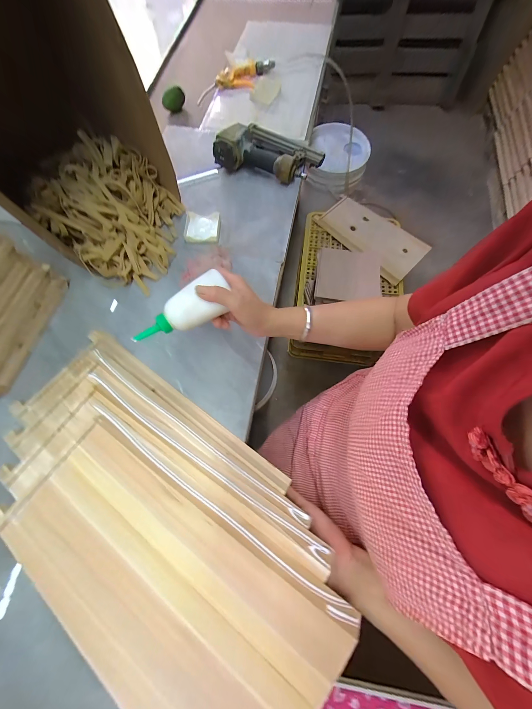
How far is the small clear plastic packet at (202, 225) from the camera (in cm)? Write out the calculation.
Endpoints: (184, 228), (220, 228)
Physical span ≈ 8.1 cm
Span in pixels = 220 - 184 = 36 px
Focal length ≈ 240 px
Distance = focal length · physical span / span in pixels = 240 · 8.1 / 36 = 54.0 cm
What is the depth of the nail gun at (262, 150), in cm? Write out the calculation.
Endpoints: (213, 141), (322, 165)
Physical span ≈ 27.6 cm
Span in pixels = √((322 - 213)² + (165 - 141)²) = 112 px
Distance = focal length · physical span / span in pixels = 240 · 27.6 / 112 = 59.1 cm
